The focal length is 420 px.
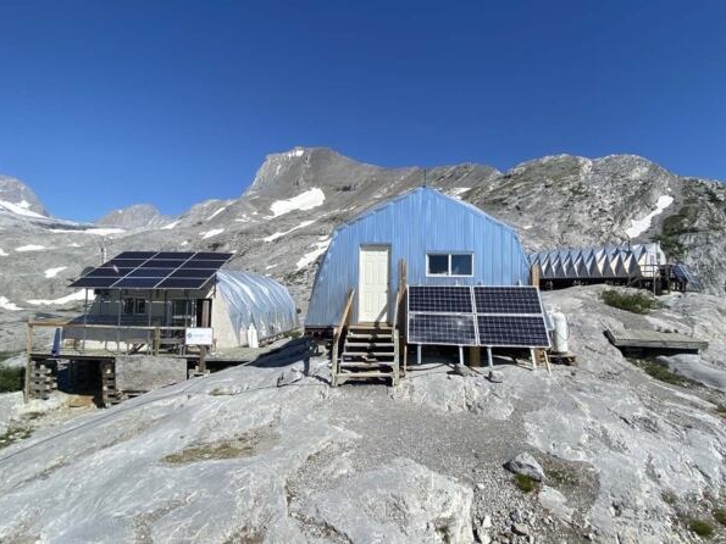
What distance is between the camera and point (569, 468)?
8.97m

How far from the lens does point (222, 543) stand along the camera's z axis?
23.9 ft

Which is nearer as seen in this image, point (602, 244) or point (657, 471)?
point (657, 471)

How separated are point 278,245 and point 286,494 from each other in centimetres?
6967

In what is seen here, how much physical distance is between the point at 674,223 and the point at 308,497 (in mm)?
79961

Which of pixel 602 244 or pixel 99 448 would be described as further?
pixel 602 244

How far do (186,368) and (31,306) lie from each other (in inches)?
2504

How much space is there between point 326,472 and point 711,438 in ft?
31.8

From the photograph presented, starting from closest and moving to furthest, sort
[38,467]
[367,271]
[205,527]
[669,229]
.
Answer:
[205,527], [38,467], [367,271], [669,229]

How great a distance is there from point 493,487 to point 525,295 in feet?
26.2

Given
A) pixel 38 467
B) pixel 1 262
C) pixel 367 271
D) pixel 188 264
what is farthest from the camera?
pixel 1 262

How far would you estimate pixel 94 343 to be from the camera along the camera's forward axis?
2394 centimetres

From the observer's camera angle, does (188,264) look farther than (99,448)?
Yes

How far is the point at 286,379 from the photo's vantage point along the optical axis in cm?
1434

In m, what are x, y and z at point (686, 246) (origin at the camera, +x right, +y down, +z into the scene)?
(49.95, -3.83, 60.93)

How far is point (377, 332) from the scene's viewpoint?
51.2ft

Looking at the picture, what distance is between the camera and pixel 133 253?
2662 centimetres

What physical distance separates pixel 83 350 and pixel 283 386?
14.4 metres

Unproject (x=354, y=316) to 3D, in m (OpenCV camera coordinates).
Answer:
(-0.27, 1.74, 16.41)

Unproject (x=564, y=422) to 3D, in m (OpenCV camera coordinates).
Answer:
(5.29, 3.95, 10.58)

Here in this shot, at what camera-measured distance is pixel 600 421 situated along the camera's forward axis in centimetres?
1054

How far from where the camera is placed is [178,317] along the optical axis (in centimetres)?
2404

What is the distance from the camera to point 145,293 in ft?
80.8
